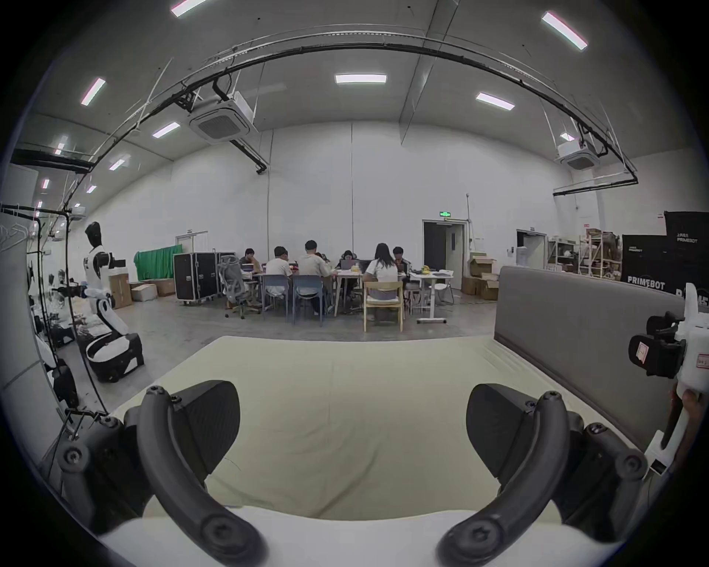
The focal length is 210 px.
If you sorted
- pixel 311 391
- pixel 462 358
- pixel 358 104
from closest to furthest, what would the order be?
pixel 311 391
pixel 462 358
pixel 358 104

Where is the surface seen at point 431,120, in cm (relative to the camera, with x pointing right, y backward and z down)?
(243.1, -504.3, -521.0)

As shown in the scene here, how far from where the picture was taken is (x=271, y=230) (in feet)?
19.38

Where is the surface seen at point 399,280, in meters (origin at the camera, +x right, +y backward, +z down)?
(0.660, -3.041, -0.063)

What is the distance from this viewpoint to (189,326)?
2800 mm

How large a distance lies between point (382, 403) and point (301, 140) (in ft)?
23.46

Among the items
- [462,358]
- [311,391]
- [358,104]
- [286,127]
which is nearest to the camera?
[311,391]

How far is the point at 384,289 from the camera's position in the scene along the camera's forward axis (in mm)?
2812

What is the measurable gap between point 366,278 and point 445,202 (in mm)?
4544

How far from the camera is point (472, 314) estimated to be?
11.646 feet

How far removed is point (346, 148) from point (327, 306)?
15.982 feet

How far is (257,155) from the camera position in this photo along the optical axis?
475.8 cm

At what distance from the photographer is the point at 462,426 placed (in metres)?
0.55

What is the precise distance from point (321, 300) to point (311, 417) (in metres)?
2.61

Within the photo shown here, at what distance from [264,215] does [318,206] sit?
5.621 ft

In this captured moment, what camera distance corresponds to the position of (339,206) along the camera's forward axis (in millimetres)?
5797

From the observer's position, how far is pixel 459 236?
616.4 centimetres

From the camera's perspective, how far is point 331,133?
5.46 meters

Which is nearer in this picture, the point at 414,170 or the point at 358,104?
the point at 358,104

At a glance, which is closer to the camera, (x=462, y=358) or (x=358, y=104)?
(x=462, y=358)

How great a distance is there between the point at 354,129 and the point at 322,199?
258.5 centimetres

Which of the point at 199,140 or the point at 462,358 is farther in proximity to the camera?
the point at 199,140

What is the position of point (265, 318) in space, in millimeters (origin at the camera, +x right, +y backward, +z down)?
(-1603, -3521, 606)
